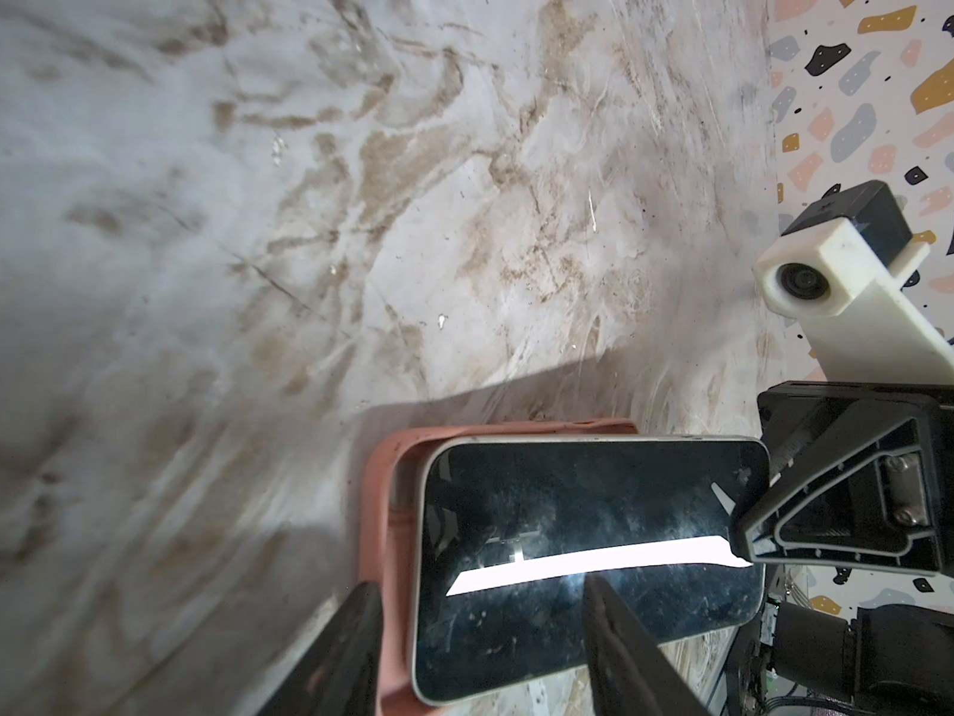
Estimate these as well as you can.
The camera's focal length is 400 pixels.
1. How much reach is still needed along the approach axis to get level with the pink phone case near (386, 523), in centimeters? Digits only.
1.6
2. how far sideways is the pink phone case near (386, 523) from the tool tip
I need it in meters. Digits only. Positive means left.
+0.024
